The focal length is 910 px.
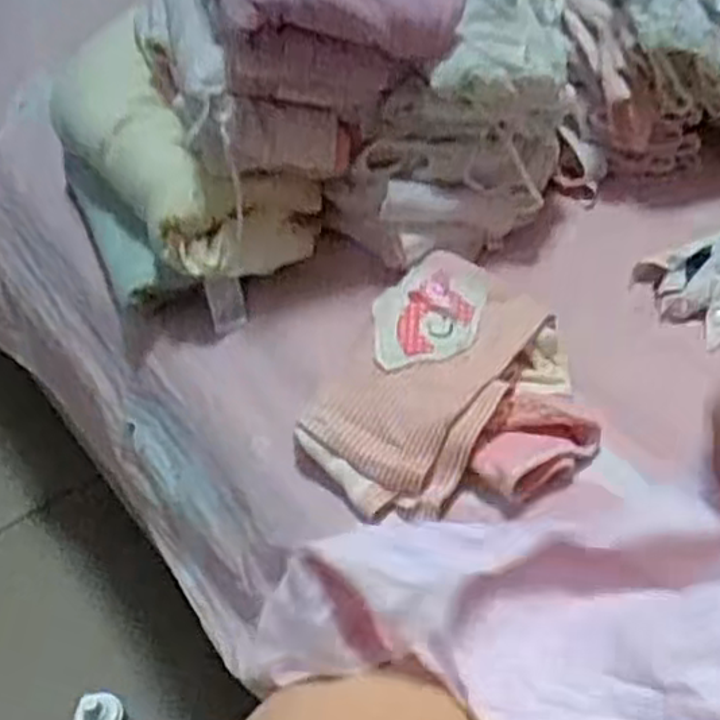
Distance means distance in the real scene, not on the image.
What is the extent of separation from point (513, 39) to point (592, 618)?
1.342 feet

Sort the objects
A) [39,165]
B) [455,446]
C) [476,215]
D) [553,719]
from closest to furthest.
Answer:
[553,719] < [455,446] < [476,215] < [39,165]

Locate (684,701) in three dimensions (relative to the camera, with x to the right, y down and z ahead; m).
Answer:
(0.135, 0.142, 0.361)

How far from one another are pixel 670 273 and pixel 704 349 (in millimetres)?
67

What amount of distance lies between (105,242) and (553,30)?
37.8 centimetres

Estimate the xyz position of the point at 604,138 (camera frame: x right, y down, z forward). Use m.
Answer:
(0.190, -0.168, 0.746)

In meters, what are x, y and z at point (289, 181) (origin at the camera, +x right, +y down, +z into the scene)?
(-0.050, -0.123, 0.677)

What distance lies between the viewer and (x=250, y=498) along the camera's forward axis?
2.056 feet

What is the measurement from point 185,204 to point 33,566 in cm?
73.0

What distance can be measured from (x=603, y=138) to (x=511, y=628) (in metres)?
0.459

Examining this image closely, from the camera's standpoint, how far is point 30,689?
47.00 inches

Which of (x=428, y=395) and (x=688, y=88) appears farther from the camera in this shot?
(x=688, y=88)

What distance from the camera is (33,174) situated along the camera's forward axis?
89.6 centimetres

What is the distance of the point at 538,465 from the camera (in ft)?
1.790

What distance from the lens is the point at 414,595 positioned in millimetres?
420

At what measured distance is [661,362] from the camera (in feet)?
2.013

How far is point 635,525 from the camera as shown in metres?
0.542

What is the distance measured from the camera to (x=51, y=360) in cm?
86.7

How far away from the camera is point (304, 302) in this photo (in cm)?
69.8

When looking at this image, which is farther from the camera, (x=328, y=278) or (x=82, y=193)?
(x=82, y=193)

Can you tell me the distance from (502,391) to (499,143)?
7.70 inches

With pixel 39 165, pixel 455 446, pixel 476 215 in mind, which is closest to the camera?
pixel 455 446

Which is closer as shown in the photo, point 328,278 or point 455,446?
point 455,446
